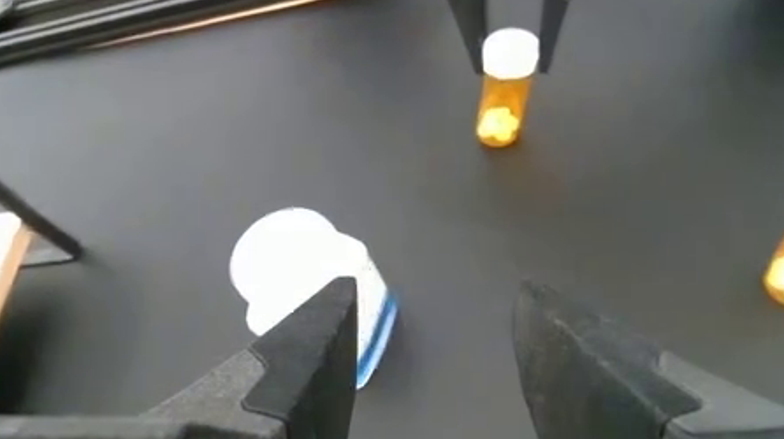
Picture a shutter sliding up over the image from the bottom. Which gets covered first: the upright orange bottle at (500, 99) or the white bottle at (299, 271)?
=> The white bottle.
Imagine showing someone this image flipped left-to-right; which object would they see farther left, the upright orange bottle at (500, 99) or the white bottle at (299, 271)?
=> The upright orange bottle.
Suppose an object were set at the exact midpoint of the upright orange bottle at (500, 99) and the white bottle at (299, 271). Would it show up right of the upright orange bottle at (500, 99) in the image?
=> No.
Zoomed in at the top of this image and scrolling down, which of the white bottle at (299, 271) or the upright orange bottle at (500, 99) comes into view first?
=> The upright orange bottle.
